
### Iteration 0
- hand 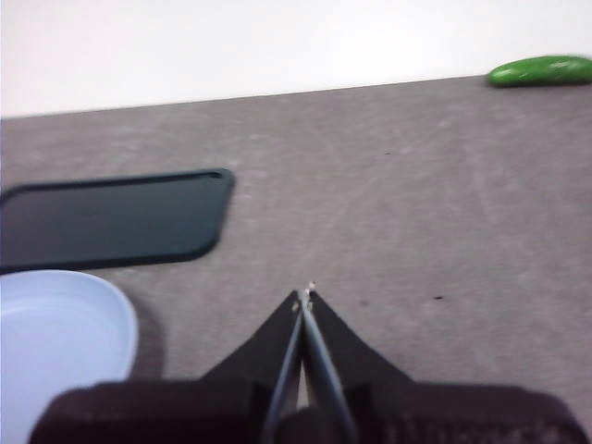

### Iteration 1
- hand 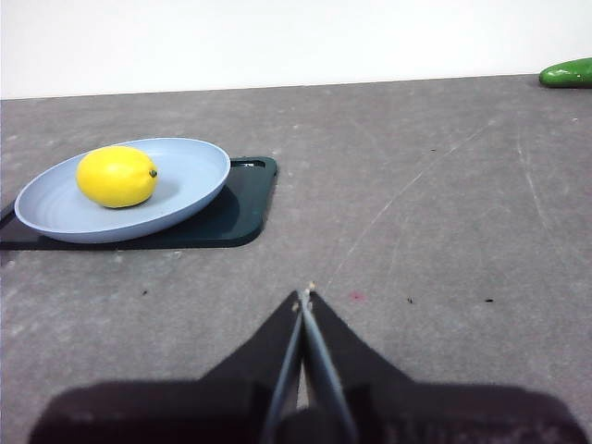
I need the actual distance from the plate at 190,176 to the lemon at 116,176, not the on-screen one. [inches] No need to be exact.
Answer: ~3 inches
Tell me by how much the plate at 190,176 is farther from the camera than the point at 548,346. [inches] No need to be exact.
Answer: ~8 inches
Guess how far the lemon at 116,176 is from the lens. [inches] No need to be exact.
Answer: ~15 inches
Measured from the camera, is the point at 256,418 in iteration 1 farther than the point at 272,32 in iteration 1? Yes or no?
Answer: No
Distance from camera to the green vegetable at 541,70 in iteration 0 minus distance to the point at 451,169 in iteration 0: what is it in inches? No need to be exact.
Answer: ~7 inches
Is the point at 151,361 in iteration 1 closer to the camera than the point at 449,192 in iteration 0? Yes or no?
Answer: Yes
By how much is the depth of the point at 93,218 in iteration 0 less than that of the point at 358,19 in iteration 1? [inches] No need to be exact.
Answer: 11 inches
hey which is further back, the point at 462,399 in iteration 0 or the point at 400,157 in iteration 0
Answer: The point at 400,157 in iteration 0
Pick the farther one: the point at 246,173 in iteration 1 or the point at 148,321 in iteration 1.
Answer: The point at 246,173 in iteration 1
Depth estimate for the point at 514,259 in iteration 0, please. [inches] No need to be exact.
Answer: ~13 inches
